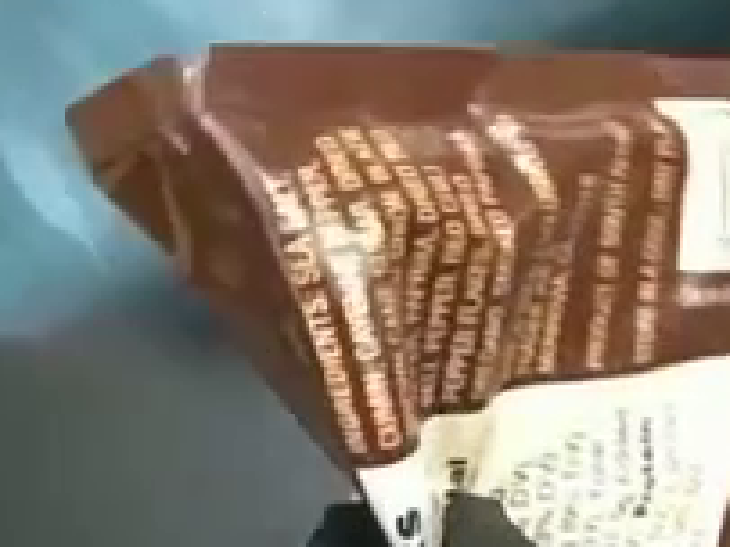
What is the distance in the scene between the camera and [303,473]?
25.4 centimetres

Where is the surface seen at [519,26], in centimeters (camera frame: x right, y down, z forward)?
(3.2, -5.2, 25.4)

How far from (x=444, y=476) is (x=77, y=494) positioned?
0.18m

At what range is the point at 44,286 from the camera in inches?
8.89

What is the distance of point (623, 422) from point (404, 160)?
1.49 inches

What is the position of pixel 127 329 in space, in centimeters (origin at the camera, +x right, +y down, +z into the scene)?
(-5.5, 1.3, 26.9)

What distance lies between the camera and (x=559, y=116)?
11.1 centimetres

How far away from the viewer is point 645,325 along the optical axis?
118 mm

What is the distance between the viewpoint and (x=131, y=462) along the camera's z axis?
264mm

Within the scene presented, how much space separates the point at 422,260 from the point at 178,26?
189mm

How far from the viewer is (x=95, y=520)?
26.4 centimetres

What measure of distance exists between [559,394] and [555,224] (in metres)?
0.02

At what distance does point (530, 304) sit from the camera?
4.29 inches

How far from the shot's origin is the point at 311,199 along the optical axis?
3.72 inches

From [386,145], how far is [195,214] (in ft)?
0.06

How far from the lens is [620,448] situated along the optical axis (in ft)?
0.39

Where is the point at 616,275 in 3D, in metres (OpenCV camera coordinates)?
(0.024, 0.000, 0.115)

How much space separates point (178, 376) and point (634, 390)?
162mm
